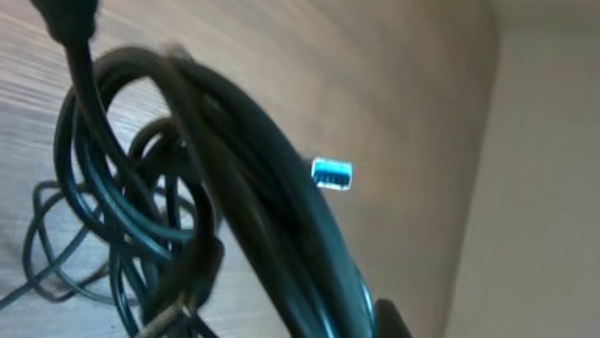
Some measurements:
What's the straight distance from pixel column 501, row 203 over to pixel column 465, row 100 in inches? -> 9 inches
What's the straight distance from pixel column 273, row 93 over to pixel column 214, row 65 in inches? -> 3 inches
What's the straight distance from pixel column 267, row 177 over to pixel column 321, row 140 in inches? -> 16 inches
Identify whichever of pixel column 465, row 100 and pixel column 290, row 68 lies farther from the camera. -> Pixel column 465, row 100
